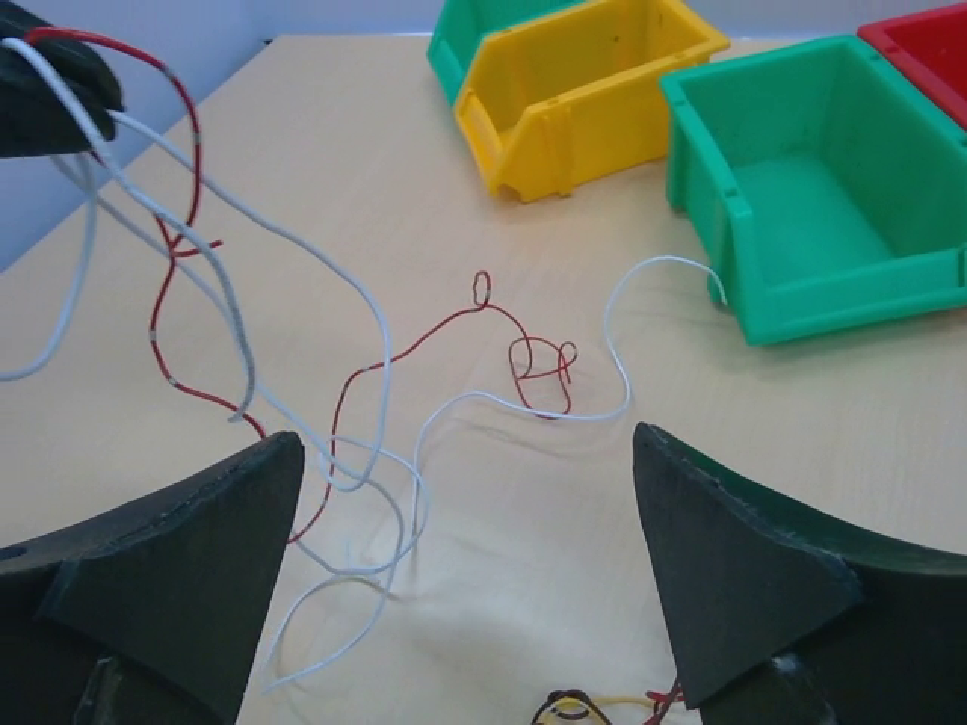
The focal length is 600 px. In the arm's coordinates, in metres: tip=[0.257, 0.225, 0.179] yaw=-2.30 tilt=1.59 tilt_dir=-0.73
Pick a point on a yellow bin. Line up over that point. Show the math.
Yellow bin: at (559, 109)
Going straight down, the gripper lands at: (559, 636)
Offset right in the picture ~ 0.039 m
Offset up in the picture ~ 0.297 m
Picture right, in the arm's axes = (cos(yaw), sin(yaw)) = (cos(-2.30), sin(-2.30)) = (-0.666, -0.746)
Picture up, in the arm's axes = (-sin(yaw), cos(yaw)) = (0.746, -0.666)
Move = offset right * picture right + offset up * picture up = 0.039 * (-0.666, -0.746) + 0.297 * (0.746, -0.666) = (0.196, -0.227) m
New position = tip + move = (0.257, 0.225) + (0.196, -0.227) = (0.453, -0.002) m
Length of the move = sqrt(0.196**2 + (-0.227)**2) = 0.300 m
Already lined up (within 0.02 m)? 0.300 >= 0.02, so no
